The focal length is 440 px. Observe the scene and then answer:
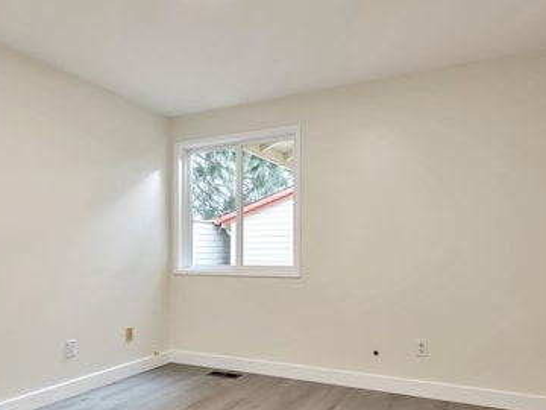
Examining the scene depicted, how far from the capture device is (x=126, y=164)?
12.7 feet

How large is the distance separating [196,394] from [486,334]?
217cm

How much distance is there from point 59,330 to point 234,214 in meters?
1.86

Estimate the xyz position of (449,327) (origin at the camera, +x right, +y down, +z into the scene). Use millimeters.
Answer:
(1292, 909, 3220)

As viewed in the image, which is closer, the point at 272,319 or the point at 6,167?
the point at 6,167

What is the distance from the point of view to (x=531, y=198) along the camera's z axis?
10.2 feet

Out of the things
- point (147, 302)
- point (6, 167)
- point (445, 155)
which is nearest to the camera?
point (6, 167)

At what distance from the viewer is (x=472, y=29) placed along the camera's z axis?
290cm

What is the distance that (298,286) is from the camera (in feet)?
12.3

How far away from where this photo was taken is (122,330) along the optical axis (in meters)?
3.67

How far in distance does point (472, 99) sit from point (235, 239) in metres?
2.26

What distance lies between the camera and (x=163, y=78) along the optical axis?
11.5 feet

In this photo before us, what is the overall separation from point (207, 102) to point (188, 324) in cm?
212

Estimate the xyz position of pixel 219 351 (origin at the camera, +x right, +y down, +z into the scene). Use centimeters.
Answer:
(-52, 140, 401)

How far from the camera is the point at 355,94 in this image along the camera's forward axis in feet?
12.2

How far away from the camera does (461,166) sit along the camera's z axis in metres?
3.32

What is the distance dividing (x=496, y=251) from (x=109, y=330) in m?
3.07

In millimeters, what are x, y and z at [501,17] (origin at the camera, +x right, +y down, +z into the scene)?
(1322, -1076, 2764)

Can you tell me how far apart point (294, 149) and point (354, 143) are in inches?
20.4

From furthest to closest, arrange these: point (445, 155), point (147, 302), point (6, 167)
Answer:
point (147, 302), point (445, 155), point (6, 167)

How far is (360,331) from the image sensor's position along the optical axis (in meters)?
3.48

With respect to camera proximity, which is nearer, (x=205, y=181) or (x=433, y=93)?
(x=433, y=93)
